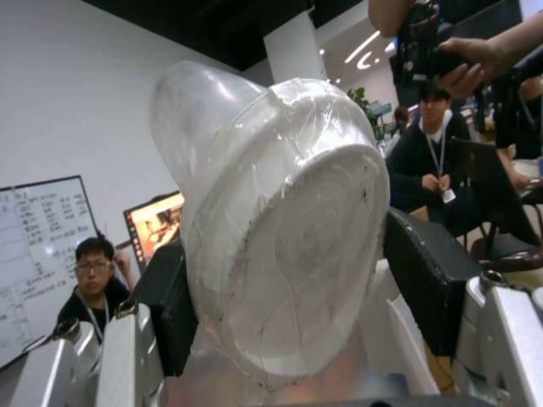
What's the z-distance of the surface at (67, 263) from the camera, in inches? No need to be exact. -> I'd say 88 in.
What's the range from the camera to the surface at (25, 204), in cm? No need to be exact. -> Its depth is about 205 cm.
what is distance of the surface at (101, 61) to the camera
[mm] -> Roughly 2856 mm from the viewpoint.
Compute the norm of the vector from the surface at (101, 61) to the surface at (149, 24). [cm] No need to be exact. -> Somewhere around 95 cm.
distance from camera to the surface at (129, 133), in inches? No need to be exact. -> 118 in or so.
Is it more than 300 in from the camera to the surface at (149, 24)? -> Nope
